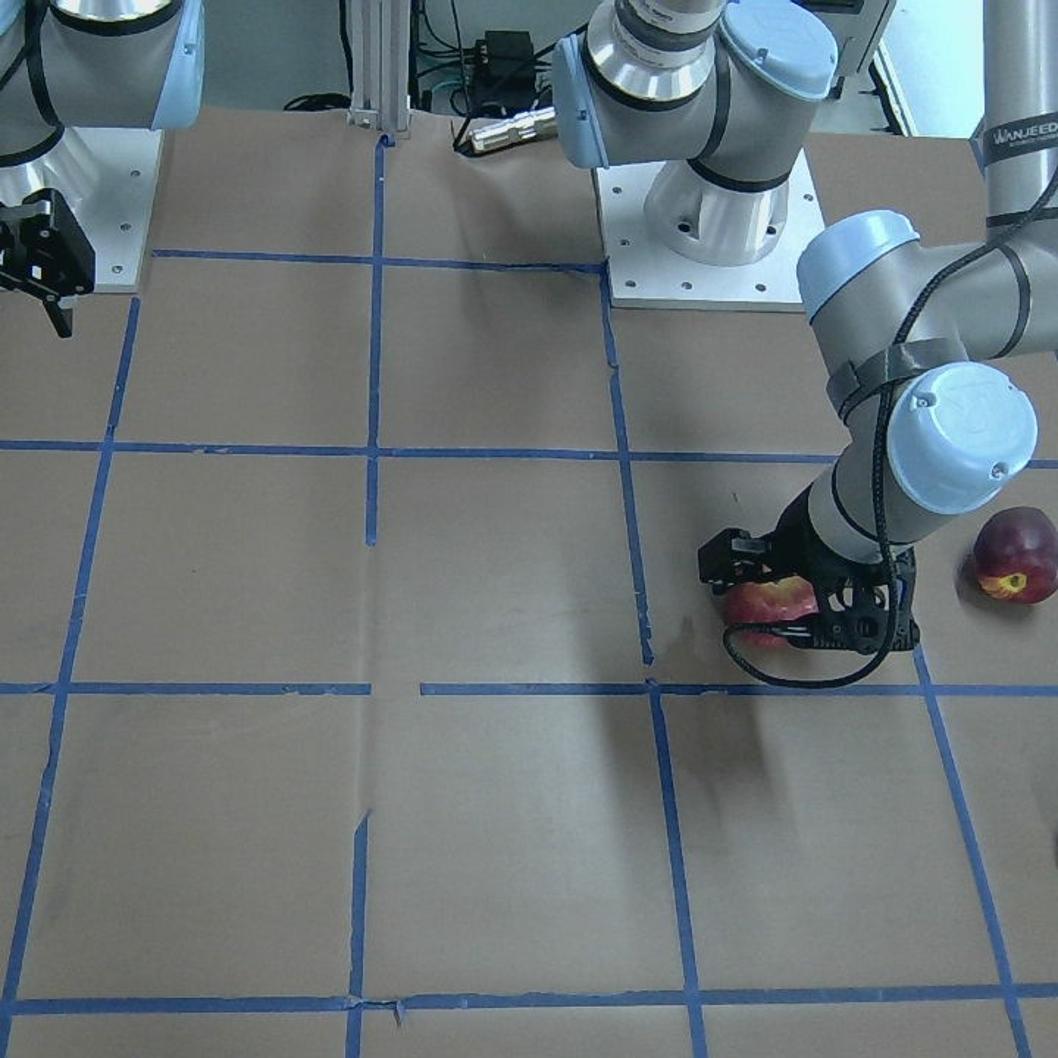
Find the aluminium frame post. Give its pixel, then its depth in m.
(379, 30), 1.090 m
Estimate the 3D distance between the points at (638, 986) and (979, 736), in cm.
36.4
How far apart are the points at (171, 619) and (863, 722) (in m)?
0.592
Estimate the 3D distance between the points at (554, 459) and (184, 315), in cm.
40.4
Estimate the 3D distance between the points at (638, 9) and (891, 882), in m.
0.720
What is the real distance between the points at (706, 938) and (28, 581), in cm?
62.9
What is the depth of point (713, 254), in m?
1.087
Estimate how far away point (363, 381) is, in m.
1.013
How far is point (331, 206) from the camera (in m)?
1.126
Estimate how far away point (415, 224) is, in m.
1.120
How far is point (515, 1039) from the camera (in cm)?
72.5
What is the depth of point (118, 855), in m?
0.776
